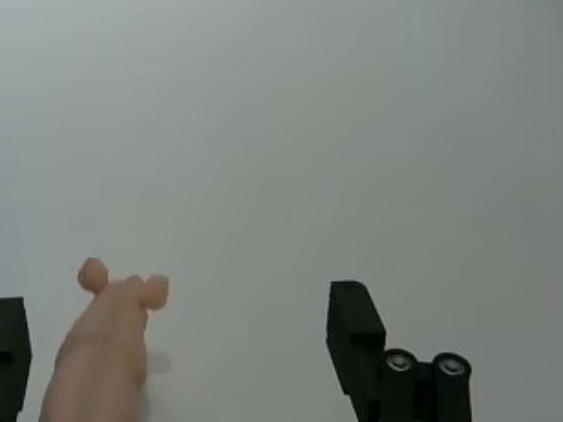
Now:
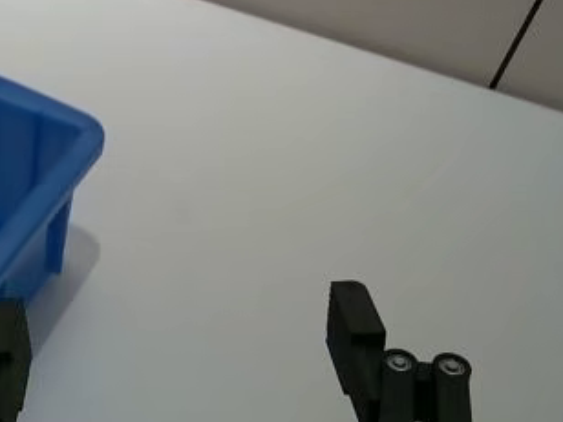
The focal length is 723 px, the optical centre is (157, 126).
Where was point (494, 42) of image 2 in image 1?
out of view
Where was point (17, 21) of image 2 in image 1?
out of view
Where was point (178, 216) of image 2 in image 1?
[53, 94]
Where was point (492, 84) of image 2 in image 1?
out of view
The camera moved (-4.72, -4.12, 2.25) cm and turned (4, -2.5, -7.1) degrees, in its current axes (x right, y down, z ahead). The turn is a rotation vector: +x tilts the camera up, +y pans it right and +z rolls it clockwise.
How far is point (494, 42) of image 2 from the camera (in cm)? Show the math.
Same point in image 1: out of view, so can't triangulate
Depth by eye ≈ 50.4 cm
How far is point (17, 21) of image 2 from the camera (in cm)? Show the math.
Same point in image 1: out of view, so can't triangulate
Depth by eye ≈ 47.6 cm
